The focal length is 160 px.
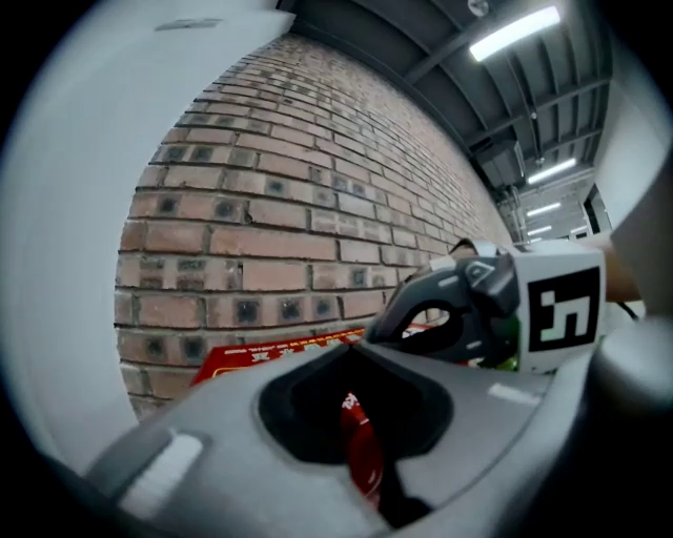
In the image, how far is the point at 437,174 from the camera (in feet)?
2.492

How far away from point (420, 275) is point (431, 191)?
28.66 inches

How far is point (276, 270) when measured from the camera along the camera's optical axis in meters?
0.267

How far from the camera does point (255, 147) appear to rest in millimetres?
275

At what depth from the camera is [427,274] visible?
12.0 cm

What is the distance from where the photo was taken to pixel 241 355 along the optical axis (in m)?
0.171

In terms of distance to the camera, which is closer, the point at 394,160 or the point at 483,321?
the point at 483,321

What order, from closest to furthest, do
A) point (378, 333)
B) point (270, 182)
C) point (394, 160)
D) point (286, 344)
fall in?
point (378, 333), point (286, 344), point (270, 182), point (394, 160)

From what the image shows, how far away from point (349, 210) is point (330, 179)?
0.093 meters

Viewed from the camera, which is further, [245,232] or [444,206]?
[444,206]

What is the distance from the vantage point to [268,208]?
0.276 metres

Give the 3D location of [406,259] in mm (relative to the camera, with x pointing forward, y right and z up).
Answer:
(450, 192, 23)

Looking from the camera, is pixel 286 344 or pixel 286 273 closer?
pixel 286 344

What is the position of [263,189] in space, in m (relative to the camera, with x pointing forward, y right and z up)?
(0.275, -0.153, 0.152)

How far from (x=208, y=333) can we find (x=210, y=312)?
1.33 inches

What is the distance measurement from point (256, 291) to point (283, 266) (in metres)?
0.065

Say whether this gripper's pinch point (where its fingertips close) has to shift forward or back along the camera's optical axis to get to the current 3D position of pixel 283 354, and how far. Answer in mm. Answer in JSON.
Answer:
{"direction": "forward", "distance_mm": 77}

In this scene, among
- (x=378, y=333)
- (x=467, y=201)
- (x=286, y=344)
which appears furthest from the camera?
(x=467, y=201)

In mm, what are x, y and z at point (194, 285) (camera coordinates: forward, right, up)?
(195, -232, -29)

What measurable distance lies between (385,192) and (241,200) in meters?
0.396

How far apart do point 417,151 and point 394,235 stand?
63.3 cm

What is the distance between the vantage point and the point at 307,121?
0.361 meters

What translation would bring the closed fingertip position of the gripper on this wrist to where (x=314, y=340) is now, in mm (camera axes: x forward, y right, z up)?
(128, -51, -66)

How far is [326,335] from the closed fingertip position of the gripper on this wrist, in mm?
168

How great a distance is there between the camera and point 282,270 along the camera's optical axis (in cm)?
27.2

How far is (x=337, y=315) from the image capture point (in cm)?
31.0

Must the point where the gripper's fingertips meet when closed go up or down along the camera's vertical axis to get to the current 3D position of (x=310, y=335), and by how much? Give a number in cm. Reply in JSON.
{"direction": "down", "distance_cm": 7.5}
